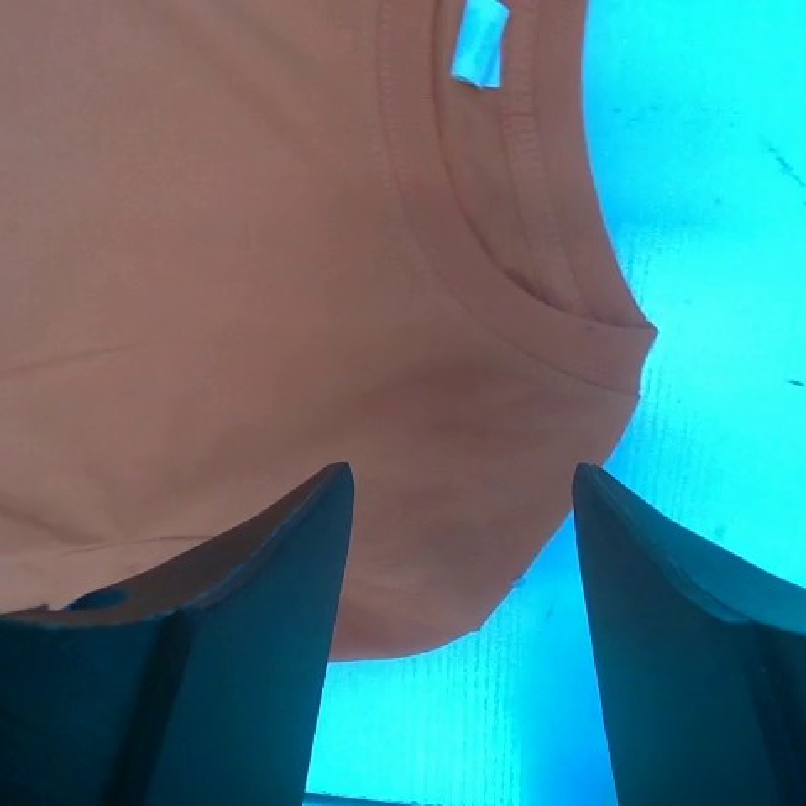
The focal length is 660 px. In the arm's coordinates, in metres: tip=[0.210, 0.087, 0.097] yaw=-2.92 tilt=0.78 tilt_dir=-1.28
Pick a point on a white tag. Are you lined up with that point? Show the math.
White tag: pixel (477, 42)
Going straight down, the gripper lands at: (475, 435)
Offset right in the image ≈ 0.002 m
Offset up in the image ≈ 0.130 m
Image right, in the arm's axes = (cos(yaw), sin(yaw)) = (cos(-2.92), sin(-2.92)) = (-0.976, -0.220)
Image up, in the arm's axes = (-sin(yaw), cos(yaw)) = (0.220, -0.976)
Move = offset right × image right + offset up × image up = 0.002 × (-0.976, -0.220) + 0.130 × (0.220, -0.976) = (0.027, -0.127) m
Goal = tip + move = (0.210, 0.087) + (0.027, -0.127) = (0.237, -0.040) m
Length of the move = √(0.027² + (-0.127)²) = 0.130 m
Lined up (within 0.02 m)? 0.130 ≥ 0.02, so no
